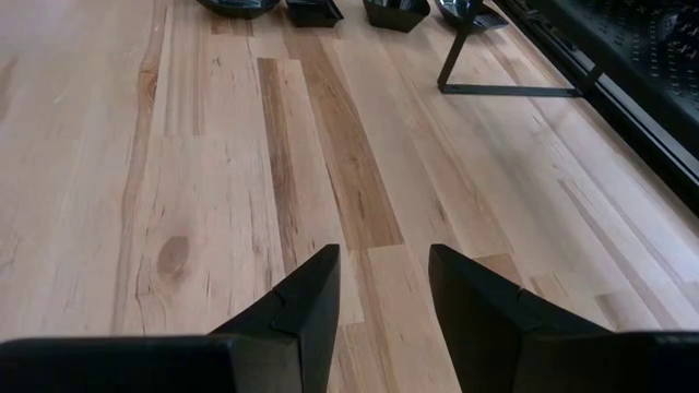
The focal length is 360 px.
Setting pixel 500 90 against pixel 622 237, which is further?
pixel 500 90

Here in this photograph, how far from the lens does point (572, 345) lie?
4.7 cm

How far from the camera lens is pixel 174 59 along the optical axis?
0.33 meters

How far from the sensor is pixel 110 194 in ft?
0.77

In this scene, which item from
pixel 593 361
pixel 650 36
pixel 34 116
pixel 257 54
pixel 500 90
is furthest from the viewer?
pixel 500 90

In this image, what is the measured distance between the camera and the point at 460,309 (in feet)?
0.27

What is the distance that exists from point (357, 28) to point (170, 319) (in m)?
0.39

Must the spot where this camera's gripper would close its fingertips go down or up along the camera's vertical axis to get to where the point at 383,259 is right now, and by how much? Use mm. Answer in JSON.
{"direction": "down", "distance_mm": 22}

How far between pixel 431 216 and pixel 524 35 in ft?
1.37

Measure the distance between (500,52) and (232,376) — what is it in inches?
21.41

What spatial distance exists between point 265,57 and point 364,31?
143 millimetres

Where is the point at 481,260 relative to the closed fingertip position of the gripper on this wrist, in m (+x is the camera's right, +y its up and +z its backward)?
(0.080, -0.026, -0.159)

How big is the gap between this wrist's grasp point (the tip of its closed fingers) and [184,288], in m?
0.15

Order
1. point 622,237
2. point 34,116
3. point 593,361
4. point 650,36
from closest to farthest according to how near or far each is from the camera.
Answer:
point 593,361 → point 650,36 → point 34,116 → point 622,237

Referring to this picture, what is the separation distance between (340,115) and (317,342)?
0.936 feet

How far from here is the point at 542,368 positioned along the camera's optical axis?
0.05m

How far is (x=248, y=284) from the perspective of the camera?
0.719 feet

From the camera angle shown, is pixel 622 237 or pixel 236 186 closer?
pixel 236 186

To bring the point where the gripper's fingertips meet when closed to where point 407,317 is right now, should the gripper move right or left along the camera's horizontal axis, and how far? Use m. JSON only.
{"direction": "right", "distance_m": 0.020}

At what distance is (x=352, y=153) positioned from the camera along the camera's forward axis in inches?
12.14

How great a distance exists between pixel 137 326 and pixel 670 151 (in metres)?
0.52

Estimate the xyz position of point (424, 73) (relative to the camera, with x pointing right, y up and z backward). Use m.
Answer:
(0.075, 0.147, -0.413)

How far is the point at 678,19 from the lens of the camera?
10.22 inches

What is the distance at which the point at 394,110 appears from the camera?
1.172 ft

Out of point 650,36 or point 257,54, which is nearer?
point 650,36

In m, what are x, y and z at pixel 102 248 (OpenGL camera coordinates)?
(-0.155, -0.028, -0.213)

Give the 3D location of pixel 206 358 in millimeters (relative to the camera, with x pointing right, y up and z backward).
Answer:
(-16, -16, -36)
